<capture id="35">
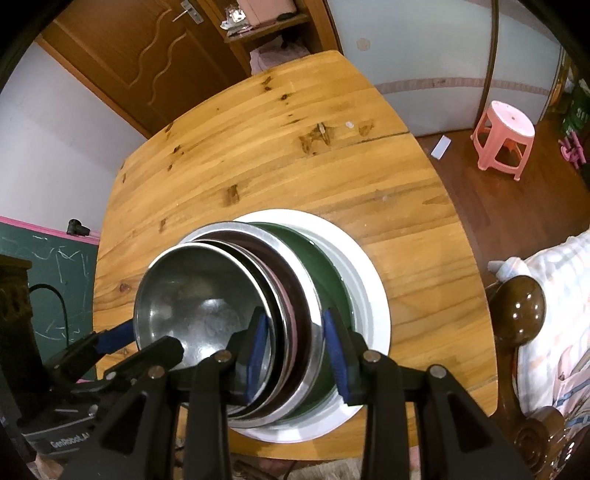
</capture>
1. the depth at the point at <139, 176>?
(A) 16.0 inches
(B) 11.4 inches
(A) 16.0 inches
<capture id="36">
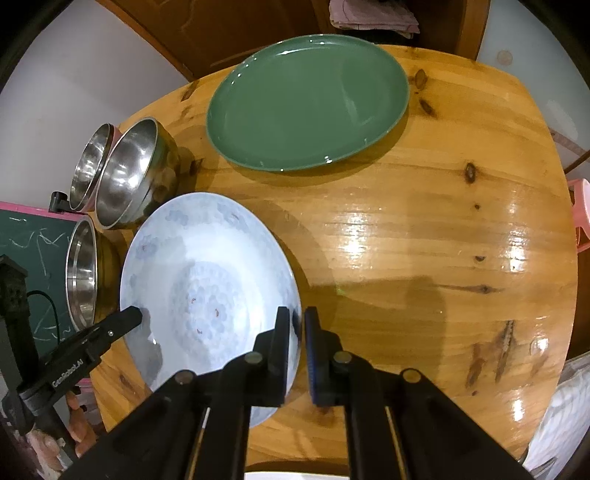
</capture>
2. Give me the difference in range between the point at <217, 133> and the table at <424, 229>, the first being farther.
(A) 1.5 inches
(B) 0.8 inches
(A) 1.5 inches
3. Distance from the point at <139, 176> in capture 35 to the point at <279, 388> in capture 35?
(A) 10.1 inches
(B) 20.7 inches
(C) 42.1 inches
(B) 20.7 inches
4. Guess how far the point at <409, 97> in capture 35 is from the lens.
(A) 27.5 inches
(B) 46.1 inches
(A) 27.5 inches
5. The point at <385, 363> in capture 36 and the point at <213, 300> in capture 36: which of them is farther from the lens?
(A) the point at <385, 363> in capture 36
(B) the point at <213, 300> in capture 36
(B) the point at <213, 300> in capture 36
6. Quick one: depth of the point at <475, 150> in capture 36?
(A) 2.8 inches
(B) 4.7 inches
(B) 4.7 inches
